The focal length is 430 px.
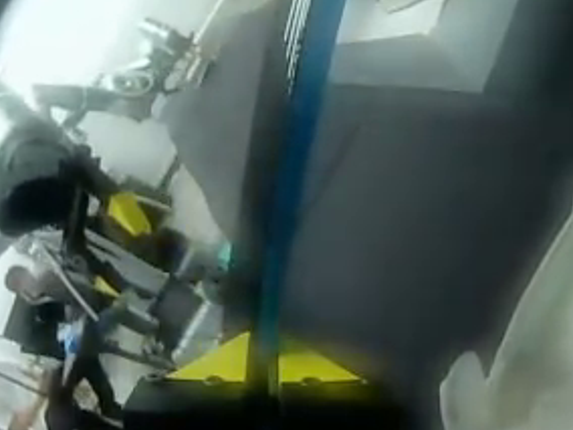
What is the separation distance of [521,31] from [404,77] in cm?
17.3

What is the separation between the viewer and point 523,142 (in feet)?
1.18

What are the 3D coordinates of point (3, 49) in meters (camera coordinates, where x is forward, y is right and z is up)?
(3.437, -2.920, 1.651)

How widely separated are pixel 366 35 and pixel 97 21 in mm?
4279

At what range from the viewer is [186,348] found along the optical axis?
1.96 metres

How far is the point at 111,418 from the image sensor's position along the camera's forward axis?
7.998 feet

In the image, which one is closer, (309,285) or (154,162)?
(309,285)

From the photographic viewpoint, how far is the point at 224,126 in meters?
1.22

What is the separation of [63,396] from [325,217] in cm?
239.6

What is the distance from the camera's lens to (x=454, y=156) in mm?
432

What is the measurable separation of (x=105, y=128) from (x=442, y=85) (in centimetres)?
444.4

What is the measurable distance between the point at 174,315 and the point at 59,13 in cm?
351.0

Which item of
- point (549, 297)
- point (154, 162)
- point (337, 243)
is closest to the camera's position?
point (549, 297)

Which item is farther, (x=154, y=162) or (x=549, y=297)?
(x=154, y=162)

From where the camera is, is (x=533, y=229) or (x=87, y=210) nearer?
(x=533, y=229)

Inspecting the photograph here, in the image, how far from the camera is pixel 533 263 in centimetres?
30.8

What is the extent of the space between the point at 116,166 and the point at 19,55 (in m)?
1.66

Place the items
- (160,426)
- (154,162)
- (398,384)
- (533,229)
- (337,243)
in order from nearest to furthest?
1. (160,426)
2. (533,229)
3. (398,384)
4. (337,243)
5. (154,162)

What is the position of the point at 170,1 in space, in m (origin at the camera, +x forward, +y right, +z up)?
(4.039, -1.239, 2.278)

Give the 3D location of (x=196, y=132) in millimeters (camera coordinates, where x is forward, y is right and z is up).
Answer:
(1508, -327, 299)

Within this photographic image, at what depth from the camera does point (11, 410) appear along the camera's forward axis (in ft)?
6.74

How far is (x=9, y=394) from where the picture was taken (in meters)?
2.08

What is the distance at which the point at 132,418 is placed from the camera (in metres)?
0.07
